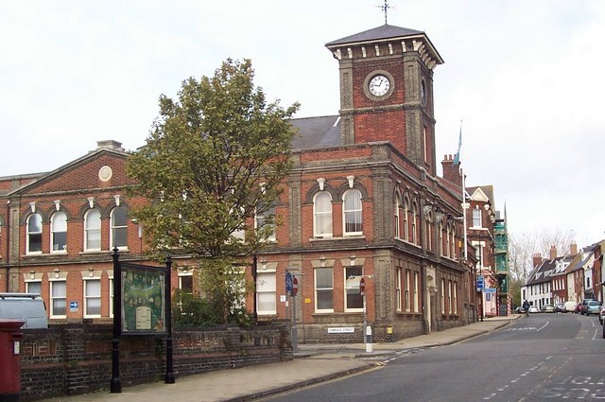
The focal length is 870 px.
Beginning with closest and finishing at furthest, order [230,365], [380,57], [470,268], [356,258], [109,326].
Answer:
[109,326]
[230,365]
[356,258]
[380,57]
[470,268]

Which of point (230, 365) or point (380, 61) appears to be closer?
point (230, 365)

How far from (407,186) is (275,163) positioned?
1862 cm

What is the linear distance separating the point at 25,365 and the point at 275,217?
14.2 m

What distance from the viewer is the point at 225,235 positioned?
26.7m

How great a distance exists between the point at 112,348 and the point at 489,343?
21.9 m

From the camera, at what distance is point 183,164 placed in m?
26.6

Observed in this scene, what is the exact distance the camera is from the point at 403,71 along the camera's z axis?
50.4m

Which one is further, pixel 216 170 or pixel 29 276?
pixel 29 276

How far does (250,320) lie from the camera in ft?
90.2

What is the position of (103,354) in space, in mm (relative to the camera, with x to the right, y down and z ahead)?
(-4161, 3202, 18172)

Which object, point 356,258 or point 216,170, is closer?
point 216,170

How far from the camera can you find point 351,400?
53.4 feet

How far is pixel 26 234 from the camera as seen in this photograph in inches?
1909

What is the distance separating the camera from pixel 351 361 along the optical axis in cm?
2736

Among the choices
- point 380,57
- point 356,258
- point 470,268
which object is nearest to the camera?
point 356,258

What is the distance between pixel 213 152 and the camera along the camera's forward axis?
1049 inches

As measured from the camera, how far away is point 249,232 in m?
27.5

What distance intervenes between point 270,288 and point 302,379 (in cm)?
2310

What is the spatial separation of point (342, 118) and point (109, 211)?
48.2 feet

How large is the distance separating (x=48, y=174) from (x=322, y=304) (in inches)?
684

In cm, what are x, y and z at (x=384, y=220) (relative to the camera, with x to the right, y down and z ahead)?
(393, 95, 4175)

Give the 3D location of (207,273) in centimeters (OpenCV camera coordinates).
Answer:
(-293, 225, 2681)
